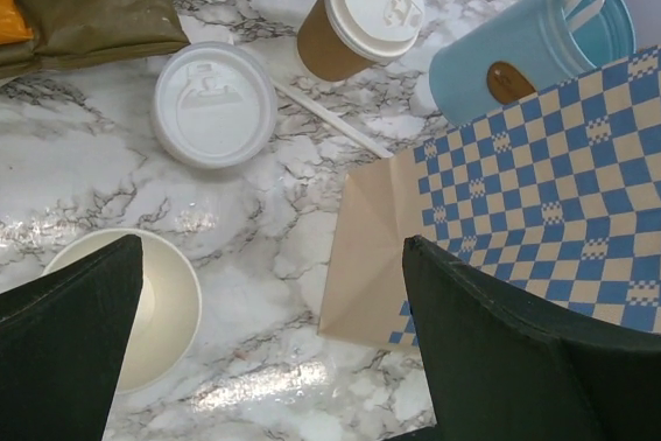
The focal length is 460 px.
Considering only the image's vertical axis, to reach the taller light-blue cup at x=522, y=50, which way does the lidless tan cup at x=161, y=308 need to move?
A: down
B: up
B
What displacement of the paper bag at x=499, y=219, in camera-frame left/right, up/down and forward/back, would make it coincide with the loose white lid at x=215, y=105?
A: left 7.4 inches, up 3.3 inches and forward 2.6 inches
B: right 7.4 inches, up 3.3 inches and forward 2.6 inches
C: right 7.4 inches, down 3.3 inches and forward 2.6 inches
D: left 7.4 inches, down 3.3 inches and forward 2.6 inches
A
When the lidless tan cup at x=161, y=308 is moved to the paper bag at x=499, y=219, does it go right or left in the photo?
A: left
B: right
B
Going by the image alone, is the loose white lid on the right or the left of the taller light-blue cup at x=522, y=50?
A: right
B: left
B
